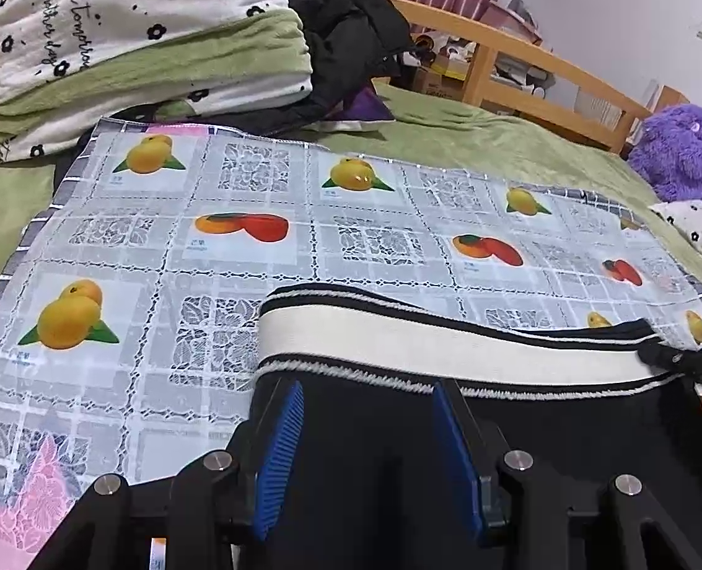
Estimate the camera's range to the spot at (575, 517). Use cm.
Approx. 5.8 cm.
checking depth order, the spot at (363, 79) or the spot at (341, 311) nearer the camera?
The spot at (341, 311).
I'd like to know which is nearer the camera: the spot at (592, 283) or the spot at (615, 28).
The spot at (592, 283).
the camera and the spot at (500, 208) more than 97 cm apart?
Nope.
I'd like to know the distance between the spot at (363, 79) and the spot at (575, 517). Use cm.
Approx. 62.4 cm.
So how far away from us is the spot at (193, 43) in this picture? Use cm.
Approx. 38.5 cm.
